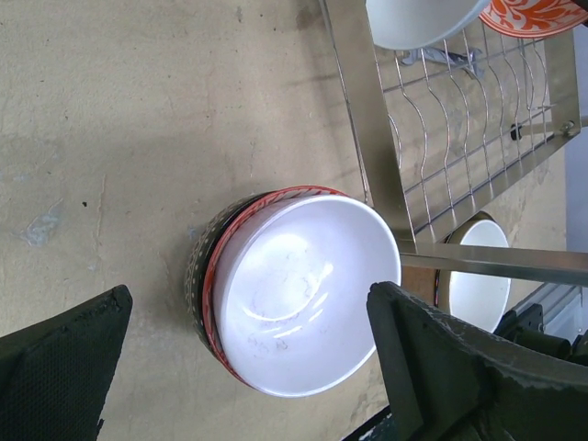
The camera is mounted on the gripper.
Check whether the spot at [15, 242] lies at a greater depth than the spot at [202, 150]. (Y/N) N
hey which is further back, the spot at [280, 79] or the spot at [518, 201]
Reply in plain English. The spot at [518, 201] is the more distant one.
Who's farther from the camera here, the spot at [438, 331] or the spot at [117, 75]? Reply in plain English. The spot at [117, 75] is the farther one.
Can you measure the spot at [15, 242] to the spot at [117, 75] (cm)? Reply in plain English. It comes to 10.8 cm.
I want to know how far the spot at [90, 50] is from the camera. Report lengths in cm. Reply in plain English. That's 21.6 cm.
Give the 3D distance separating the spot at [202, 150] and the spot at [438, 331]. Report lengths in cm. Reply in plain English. My estimate is 20.4 cm.
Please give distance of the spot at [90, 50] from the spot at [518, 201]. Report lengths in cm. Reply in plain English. It comes to 57.8 cm.
